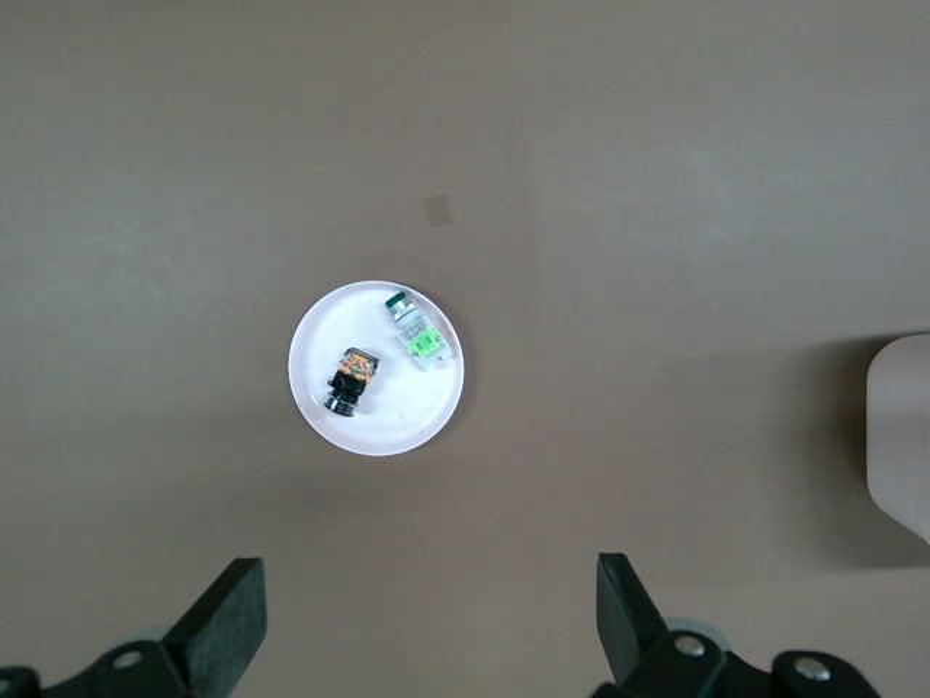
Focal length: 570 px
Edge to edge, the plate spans 19 centimeters.
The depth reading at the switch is 58 centimeters.
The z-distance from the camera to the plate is 61 centimeters.
